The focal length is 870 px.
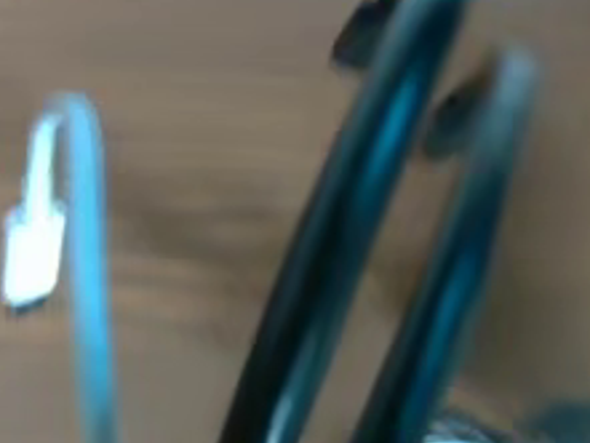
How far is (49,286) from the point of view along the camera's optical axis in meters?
0.379

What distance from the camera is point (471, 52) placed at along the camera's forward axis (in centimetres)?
60.9

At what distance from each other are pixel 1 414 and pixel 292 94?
9.50 inches

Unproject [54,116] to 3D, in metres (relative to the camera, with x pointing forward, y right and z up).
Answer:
(0.395, -0.111, 0.048)

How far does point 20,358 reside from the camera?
1.196ft

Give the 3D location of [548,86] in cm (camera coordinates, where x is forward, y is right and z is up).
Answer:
(66.1, 17.7, 9.4)

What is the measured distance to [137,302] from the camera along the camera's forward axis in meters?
0.409

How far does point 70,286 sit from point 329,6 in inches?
9.52

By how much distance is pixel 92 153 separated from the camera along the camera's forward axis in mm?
396

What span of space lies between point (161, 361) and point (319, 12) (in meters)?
0.229

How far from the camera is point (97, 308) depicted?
38.4cm

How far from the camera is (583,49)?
2.294 feet

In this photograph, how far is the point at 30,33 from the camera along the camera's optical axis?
15.53 inches

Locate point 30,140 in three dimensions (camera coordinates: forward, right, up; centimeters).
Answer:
(38.5, -12.0, 3.7)

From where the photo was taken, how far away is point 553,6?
2.232 feet
